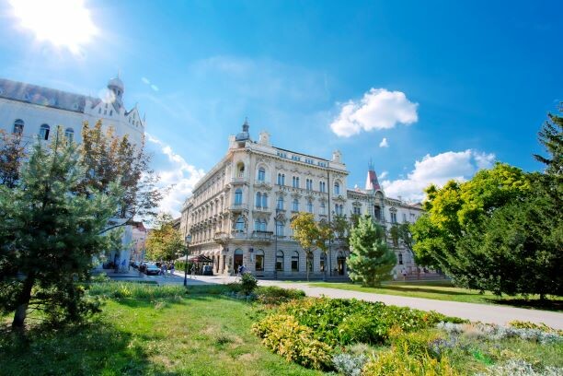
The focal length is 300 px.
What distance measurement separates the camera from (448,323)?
8.80 m

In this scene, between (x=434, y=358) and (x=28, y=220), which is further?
(x=28, y=220)

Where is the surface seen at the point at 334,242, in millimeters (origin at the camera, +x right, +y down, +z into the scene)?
(8634, 8935, 48406)

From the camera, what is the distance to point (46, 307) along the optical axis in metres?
7.70

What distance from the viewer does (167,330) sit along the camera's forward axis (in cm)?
834

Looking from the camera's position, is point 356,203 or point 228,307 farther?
point 356,203

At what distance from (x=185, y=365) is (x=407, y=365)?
4168 mm

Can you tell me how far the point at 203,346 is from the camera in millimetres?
7113

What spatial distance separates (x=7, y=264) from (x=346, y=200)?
4935 cm

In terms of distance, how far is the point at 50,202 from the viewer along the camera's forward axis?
7246 millimetres

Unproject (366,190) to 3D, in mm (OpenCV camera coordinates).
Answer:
(16795, 454, 58531)

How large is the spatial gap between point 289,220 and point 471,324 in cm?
3786

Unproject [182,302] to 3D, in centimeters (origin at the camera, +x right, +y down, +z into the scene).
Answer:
(-453, 525, 1359)

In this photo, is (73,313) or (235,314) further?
(235,314)

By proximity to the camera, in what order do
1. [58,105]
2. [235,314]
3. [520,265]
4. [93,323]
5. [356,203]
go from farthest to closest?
[356,203]
[58,105]
[520,265]
[235,314]
[93,323]

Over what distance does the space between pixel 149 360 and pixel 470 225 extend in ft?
94.0

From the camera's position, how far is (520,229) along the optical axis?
649 inches

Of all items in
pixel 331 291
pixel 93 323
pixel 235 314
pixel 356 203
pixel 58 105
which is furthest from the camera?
pixel 356 203

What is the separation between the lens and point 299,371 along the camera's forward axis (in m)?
5.67

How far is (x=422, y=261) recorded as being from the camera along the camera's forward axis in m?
34.9

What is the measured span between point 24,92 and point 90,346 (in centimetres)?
4484

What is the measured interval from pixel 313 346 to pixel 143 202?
21.2 m

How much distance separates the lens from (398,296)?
1964cm
